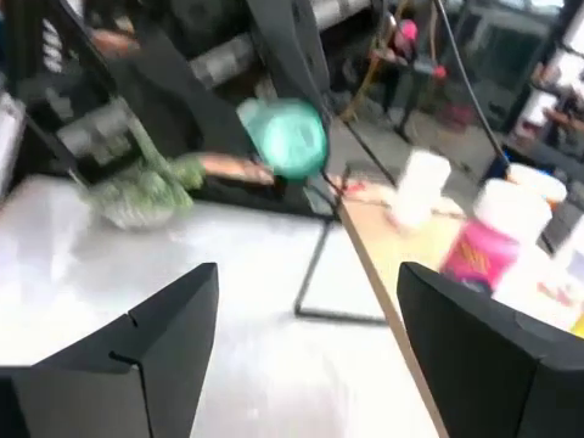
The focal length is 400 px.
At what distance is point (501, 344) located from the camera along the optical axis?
6.8 centimetres

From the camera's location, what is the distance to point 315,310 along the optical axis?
440 mm

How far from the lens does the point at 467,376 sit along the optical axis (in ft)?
0.255

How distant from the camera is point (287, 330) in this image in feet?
1.337

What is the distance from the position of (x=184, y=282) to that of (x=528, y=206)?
0.702ft

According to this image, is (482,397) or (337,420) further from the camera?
(337,420)

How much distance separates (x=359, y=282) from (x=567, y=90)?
402.2 centimetres

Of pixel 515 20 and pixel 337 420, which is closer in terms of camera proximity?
pixel 337 420

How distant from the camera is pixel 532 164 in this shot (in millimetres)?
3142

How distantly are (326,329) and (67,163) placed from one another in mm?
311

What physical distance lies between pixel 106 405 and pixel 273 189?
1.930ft

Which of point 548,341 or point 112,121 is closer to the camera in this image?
point 548,341

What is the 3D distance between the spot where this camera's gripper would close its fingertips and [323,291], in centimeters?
37.1

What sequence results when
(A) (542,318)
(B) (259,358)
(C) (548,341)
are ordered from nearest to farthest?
(C) (548,341), (A) (542,318), (B) (259,358)

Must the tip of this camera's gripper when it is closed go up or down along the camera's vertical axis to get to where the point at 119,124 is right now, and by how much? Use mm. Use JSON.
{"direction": "up", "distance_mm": 66}

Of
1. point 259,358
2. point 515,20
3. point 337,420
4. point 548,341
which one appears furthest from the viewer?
point 515,20

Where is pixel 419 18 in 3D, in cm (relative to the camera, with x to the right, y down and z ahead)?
(123.3, -194.4, 382.0)

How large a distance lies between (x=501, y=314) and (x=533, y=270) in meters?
0.304

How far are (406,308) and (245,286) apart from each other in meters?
0.357

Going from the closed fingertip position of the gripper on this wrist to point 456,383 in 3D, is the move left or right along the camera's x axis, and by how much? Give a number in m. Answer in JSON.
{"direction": "right", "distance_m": 0.026}

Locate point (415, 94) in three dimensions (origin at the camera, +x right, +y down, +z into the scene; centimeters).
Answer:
(132.5, -134.1, 425.0)

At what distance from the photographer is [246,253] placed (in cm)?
49.9

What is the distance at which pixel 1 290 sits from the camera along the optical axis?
0.352 metres

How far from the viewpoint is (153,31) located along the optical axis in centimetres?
16.2

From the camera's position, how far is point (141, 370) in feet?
0.185

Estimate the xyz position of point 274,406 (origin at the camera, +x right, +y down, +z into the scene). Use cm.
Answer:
(-1.5, 15.7, 32.8)

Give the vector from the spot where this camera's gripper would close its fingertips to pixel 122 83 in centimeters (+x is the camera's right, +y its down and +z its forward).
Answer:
(-8.0, -7.6, 5.6)
